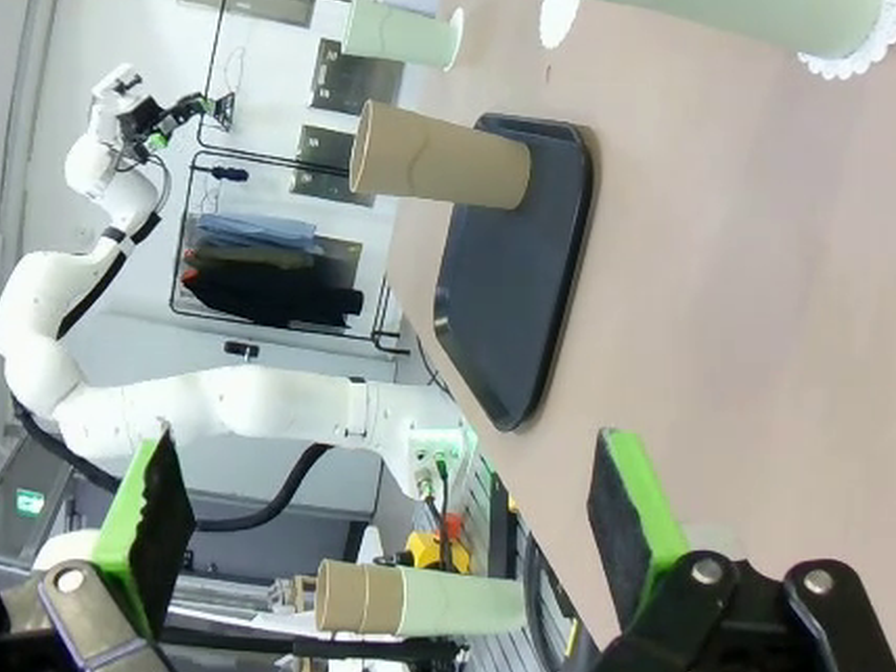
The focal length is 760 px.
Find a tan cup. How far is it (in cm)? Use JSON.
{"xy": [413, 155], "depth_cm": 66.5}
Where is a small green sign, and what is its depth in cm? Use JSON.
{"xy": [30, 501], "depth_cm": 438.7}
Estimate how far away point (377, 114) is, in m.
0.672
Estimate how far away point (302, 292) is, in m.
4.360
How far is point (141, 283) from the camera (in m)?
4.380
